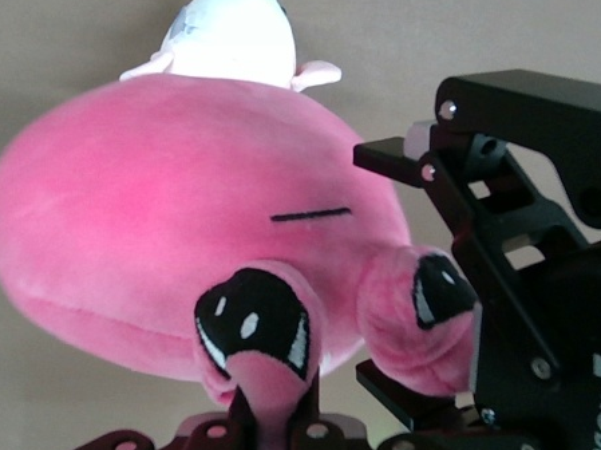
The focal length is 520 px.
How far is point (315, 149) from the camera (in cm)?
19.4
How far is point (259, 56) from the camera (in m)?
0.384
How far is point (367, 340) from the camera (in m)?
0.173
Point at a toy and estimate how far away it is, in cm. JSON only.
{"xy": [188, 227], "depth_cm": 17.7}
